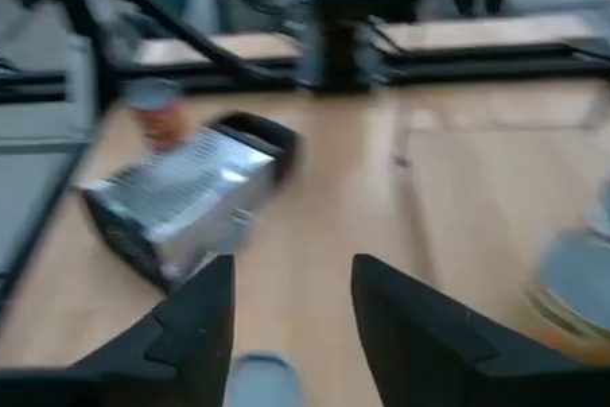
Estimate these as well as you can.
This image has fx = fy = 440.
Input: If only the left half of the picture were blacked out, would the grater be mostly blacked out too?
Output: Yes.
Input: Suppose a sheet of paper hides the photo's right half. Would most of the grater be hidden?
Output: No.
